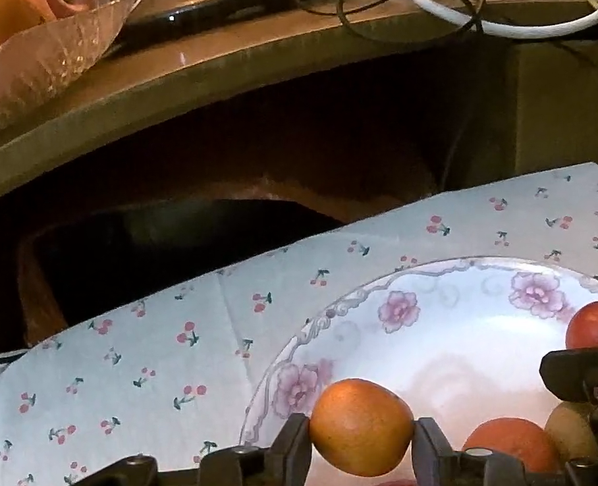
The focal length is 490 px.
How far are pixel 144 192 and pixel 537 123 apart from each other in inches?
10.61

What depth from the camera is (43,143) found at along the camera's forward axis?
216mm

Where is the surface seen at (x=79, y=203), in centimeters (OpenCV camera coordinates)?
(-15.6, -3.2, 32.3)

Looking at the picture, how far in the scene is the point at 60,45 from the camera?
202 mm

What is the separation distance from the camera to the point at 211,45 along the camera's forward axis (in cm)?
25.5

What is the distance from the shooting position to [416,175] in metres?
0.404

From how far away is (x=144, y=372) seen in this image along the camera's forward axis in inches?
9.80

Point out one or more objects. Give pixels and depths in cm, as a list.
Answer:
- white floral plate [445, 284]: 21.3 cm

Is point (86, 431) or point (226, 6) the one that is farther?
point (226, 6)

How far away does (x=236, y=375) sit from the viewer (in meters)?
0.234

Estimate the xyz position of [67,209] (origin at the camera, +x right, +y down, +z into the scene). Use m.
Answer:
(-0.164, -0.028, 0.320)

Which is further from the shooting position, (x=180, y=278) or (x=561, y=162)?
(x=180, y=278)

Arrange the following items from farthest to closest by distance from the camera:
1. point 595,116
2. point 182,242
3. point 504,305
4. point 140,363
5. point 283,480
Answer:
point 182,242, point 595,116, point 140,363, point 504,305, point 283,480

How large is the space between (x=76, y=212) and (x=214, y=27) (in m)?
0.155

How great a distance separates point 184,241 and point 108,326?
4.33 inches

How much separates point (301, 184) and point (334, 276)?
0.263 feet

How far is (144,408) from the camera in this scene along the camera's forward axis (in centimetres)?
23.0

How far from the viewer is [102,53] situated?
260mm
